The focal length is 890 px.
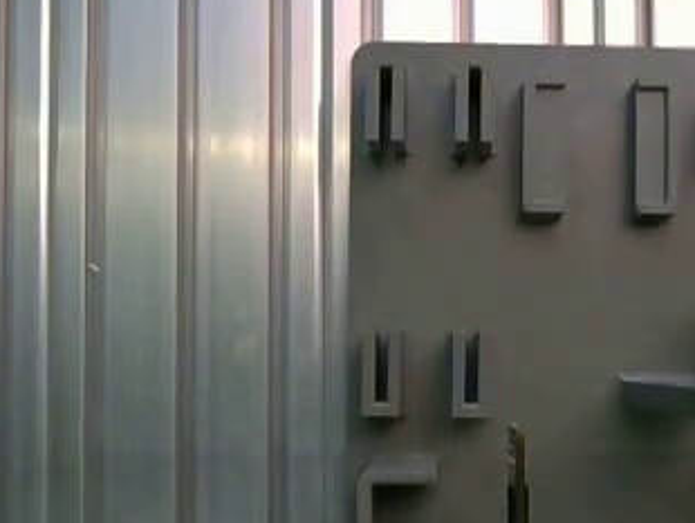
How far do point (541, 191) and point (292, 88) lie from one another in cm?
11.7

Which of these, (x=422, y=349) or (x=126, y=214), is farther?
(x=126, y=214)

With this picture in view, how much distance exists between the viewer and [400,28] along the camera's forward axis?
0.398m

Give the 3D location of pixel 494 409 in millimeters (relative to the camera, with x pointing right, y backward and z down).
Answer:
(62, -366, 62)

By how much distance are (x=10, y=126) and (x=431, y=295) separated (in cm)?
19.6

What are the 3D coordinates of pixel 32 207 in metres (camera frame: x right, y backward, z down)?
(-0.134, -0.404, -0.022)

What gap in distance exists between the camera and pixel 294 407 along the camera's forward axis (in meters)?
0.382

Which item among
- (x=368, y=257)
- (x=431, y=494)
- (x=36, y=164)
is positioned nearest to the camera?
(x=431, y=494)

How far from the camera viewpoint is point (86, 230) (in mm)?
401

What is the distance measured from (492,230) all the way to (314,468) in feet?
0.413

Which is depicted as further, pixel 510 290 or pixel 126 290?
pixel 126 290

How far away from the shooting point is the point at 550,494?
1.182 ft

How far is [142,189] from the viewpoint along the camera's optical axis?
400 mm

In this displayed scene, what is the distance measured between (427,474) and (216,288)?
0.125 meters

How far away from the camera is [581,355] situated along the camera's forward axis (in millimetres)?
365

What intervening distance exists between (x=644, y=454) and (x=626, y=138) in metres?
0.135

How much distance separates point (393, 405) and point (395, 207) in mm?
86

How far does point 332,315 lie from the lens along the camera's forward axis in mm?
385

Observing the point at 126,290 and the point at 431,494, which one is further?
the point at 126,290

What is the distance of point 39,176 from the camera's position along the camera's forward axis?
1.331 ft

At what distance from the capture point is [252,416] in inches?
15.09

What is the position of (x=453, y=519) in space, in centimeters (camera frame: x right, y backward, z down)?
(4.4, -36.3, 10.8)

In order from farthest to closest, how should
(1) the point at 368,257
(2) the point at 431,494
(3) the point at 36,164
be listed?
(3) the point at 36,164, (1) the point at 368,257, (2) the point at 431,494
